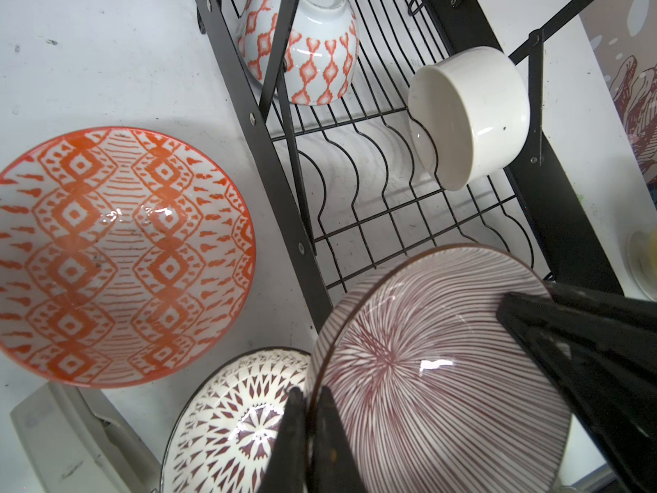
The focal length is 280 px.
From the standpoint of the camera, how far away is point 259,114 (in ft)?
0.600

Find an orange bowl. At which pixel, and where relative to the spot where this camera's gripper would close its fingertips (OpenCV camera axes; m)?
[107, 256], offset (-0.124, -0.044, 0.061)

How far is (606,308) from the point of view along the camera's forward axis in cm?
10.5

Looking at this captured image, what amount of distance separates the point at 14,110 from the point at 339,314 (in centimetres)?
28.3

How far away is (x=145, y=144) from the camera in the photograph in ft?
0.459

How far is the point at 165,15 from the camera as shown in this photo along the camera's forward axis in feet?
0.804

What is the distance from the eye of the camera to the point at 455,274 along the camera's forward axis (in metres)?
0.126

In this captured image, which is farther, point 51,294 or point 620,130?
point 620,130

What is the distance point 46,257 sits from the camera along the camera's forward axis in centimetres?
13.2

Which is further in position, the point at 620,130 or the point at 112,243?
the point at 620,130

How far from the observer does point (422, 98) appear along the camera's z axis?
10.62 inches

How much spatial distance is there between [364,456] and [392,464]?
0.047 feet

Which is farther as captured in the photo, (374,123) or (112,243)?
(374,123)

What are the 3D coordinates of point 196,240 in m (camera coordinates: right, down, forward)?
(-0.088, -0.004, 0.177)

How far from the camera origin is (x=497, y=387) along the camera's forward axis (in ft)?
0.452

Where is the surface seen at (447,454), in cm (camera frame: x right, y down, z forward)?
(5.5, 9.1, 13.6)

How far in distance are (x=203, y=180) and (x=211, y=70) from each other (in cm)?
15.7

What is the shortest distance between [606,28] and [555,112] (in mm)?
302
